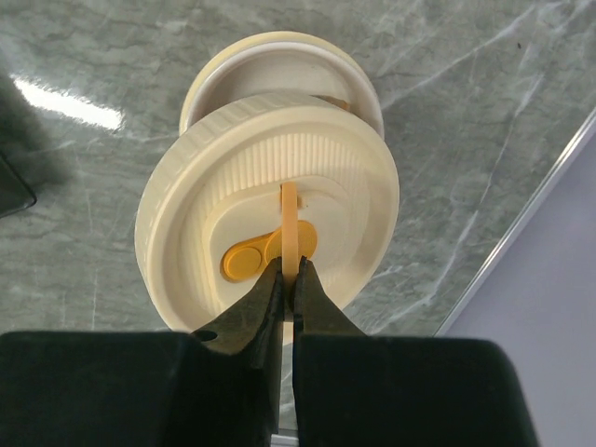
In camera coordinates, point (x=159, y=190) has a depth of 11.8 cm.
Ranking point (x=364, y=96) and point (x=266, y=425) by depth, the farther comes out as point (x=364, y=96).
Relative to the camera, point (x=129, y=309) sits at a depth of 30.6 cm.
The camera sees point (x=179, y=324) at a depth of 14.5 cm.
A string stretched from point (x=266, y=425) to point (x=179, y=324) would measure 8.3 cm.
Between point (x=159, y=190) and point (x=249, y=39), the distance is 10.3 cm.
